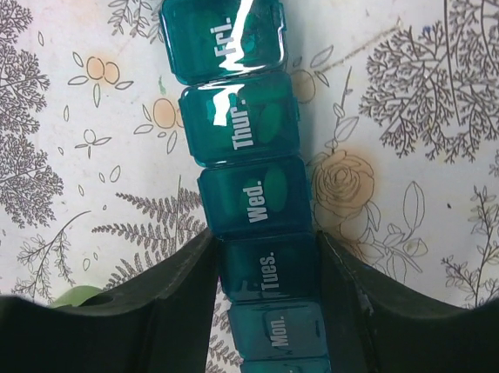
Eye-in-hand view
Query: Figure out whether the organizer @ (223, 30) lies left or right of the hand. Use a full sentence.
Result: Aligning the TCP with the organizer @ (223, 30) requires a shift to the left.
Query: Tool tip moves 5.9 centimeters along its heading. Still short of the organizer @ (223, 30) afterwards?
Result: No.
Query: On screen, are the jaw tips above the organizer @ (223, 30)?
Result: No.
